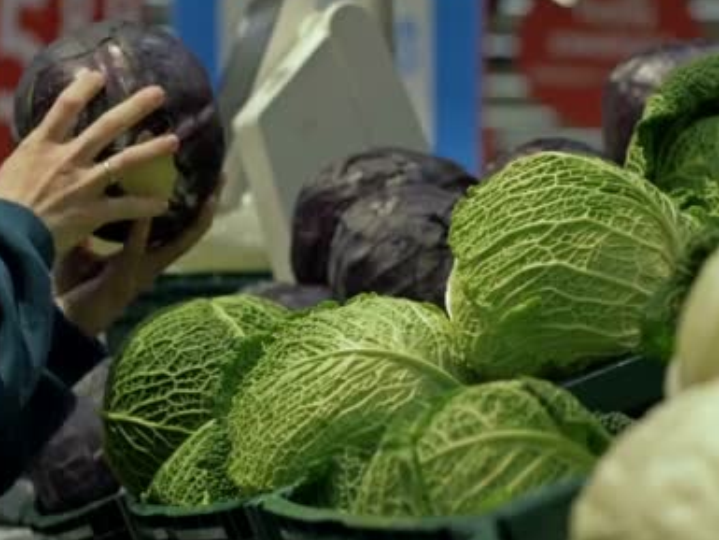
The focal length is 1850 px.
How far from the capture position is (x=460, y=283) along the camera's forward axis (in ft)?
6.55

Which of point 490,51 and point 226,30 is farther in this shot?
point 490,51

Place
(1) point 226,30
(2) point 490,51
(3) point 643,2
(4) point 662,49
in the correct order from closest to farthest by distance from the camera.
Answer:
1. (4) point 662,49
2. (1) point 226,30
3. (3) point 643,2
4. (2) point 490,51

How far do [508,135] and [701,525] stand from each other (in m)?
18.5

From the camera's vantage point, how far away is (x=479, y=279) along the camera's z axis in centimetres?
196

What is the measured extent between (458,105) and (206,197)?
216 centimetres

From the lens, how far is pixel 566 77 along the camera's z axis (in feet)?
33.0

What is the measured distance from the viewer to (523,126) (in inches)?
806

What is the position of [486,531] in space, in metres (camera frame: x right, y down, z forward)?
(0.09, 0.19, 1.32)

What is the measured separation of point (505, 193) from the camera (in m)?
1.99

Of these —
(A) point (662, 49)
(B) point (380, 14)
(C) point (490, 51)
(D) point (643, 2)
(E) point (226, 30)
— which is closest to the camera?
(A) point (662, 49)

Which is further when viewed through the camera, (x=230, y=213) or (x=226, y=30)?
(x=226, y=30)

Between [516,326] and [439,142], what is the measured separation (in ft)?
10.7

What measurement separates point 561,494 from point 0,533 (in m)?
2.12

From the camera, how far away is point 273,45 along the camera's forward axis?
3740 millimetres

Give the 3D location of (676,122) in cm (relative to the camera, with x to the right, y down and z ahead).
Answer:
(38, -18, 222)

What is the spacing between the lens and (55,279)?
3.25 metres

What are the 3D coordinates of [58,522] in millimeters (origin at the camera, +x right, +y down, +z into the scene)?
(-432, 363, 2681)

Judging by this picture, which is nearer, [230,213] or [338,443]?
[338,443]

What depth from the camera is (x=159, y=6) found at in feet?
50.6

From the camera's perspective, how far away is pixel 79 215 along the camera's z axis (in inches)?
101

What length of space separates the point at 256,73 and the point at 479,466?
2.31 meters

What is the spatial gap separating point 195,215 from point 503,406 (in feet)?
4.91
